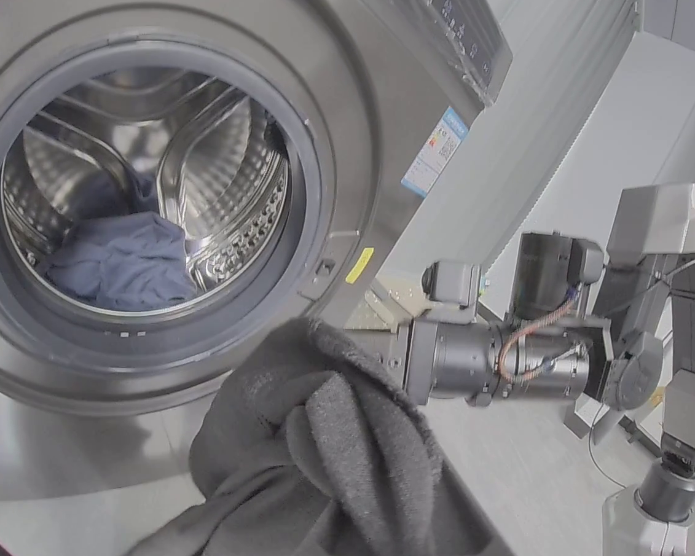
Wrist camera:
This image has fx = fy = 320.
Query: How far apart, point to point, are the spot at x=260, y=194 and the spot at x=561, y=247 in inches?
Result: Looks like 21.6 in.
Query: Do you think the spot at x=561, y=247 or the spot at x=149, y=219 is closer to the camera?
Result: The spot at x=561, y=247 is closer to the camera.
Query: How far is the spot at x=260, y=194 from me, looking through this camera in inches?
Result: Roughly 24.0 in.
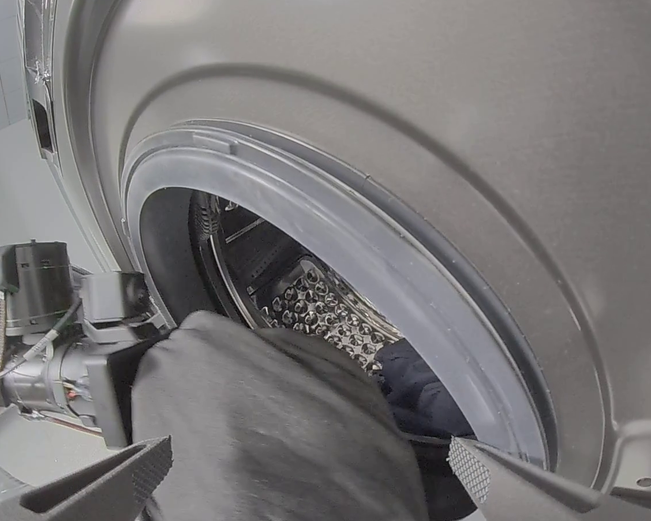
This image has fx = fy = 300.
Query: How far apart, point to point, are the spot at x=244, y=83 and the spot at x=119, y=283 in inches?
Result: Looks like 5.4 in.
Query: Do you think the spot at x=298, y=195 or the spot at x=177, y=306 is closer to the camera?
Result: The spot at x=298, y=195 is closer to the camera.
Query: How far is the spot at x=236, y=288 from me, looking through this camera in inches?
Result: Roughly 13.4 in.
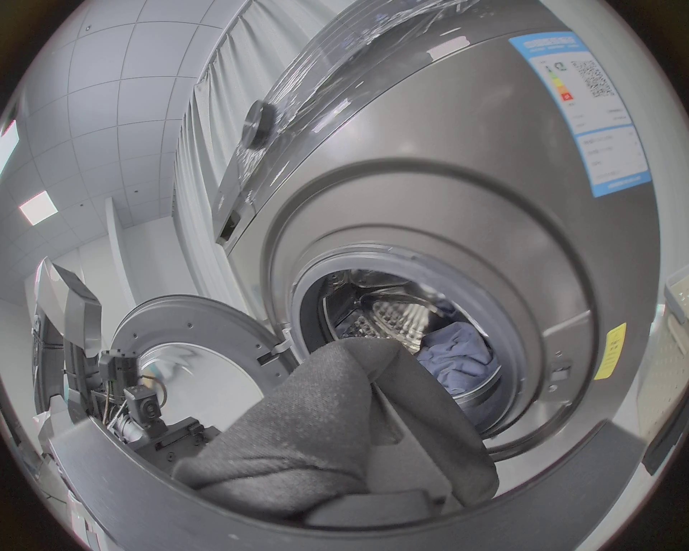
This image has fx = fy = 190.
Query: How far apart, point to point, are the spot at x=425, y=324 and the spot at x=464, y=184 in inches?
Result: Looks like 18.5 in.
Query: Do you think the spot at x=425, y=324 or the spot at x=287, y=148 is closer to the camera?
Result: The spot at x=287, y=148 is closer to the camera.
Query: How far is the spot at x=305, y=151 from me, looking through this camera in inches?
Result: Roughly 6.0 in.
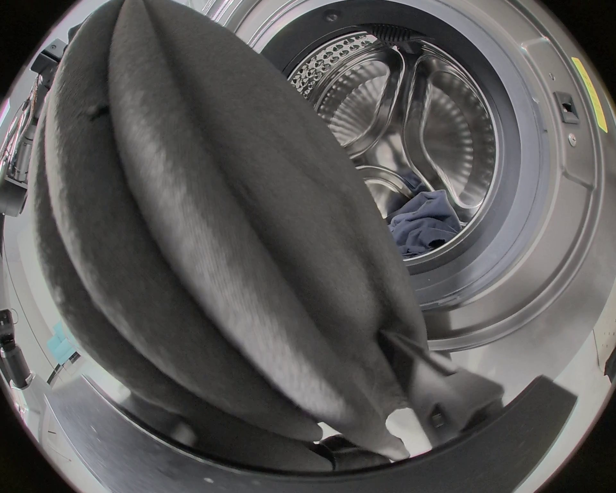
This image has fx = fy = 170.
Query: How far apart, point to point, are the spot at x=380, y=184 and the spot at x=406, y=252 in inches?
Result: Looks like 9.0 in.
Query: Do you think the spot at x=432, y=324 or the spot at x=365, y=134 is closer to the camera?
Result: The spot at x=432, y=324 is closer to the camera.
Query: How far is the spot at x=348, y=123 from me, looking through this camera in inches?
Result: Roughly 13.7 in.
